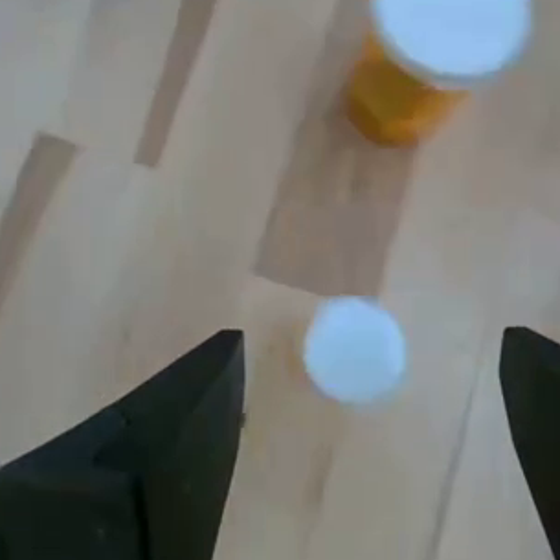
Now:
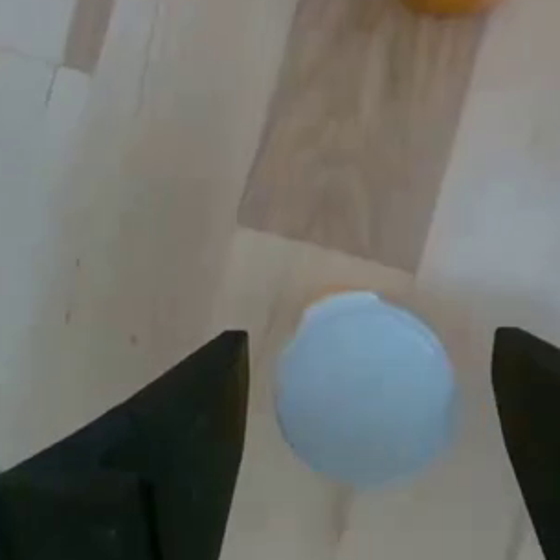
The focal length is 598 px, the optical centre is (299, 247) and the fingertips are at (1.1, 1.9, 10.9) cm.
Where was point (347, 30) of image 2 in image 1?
[328, 150]
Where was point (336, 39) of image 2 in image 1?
[321, 155]
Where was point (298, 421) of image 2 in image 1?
[321, 373]
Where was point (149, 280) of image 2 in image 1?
[186, 310]
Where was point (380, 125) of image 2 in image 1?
[351, 211]
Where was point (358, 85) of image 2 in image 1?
[336, 185]
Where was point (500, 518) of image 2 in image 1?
[435, 464]
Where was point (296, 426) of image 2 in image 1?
[320, 376]
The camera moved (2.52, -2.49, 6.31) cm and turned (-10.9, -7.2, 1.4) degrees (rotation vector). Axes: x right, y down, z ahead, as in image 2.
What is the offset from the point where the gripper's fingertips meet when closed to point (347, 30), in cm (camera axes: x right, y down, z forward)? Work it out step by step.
Same point in image 1: (328, 150)
Lens distortion: small
Corrected for the turn = (328, 150) rotated by (10.9, 7.2, -1.4) degrees = (404, 24)
Disparity in x = 404 - 347 = 57 px
Pixels from centre = 404 - 299 = 105 px
Depth = (focal length * move right - pixels from centre * move ahead) / disparity = (598 * 2.52 - 105 * 6.31) / 57 = (1506.96 - 662.55) / 57 = 844.41 / 57 = 14.8 cm
Right of the camera = (x - centre x) * depth / focal length = (347 - 299) * 14.8 / 598 = 1.2 cm
Down from the camera = (y - centre y) * depth / focal length = (30 - 247) * 14.8 / 598 = -5.4 cm
Offset = (right, down, depth) - fingertips = (1.2, -5.4, 14.8) - (1.1, 1.9, 10.9) = (0.1, -7.3, 3.9) cm
Is that point where the fingertips would close? no
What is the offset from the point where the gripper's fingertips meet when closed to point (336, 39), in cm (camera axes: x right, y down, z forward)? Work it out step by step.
Same point in image 1: (321, 155)
Lens distortion: small
Corrected for the turn = (321, 155) rotated by (10.9, 7.2, -1.4) degrees = (396, 30)
Disparity in x = 396 - 336 = 60 px
Pixels from centre = 396 - 299 = 97 px
Depth = (focal length * move right - pixels from centre * move ahead) / disparity = (598 * 2.52 - 97 * 6.31) / 60 = (1506.96 - 612.07) / 60 = 894.89 / 60 = 14.9 cm
Right of the camera = (x - centre x) * depth / focal length = (336 - 299) * 14.9 / 598 = 0.9 cm
Down from the camera = (y - centre y) * depth / focal length = (39 - 247) * 14.9 / 598 = -5.2 cm
Offset = (right, down, depth) - fingertips = (0.9, -5.2, 14.9) - (1.1, 1.9, 10.9) = (-0.2, -7.1, 4.0) cm
Is that point where the fingertips would close? no
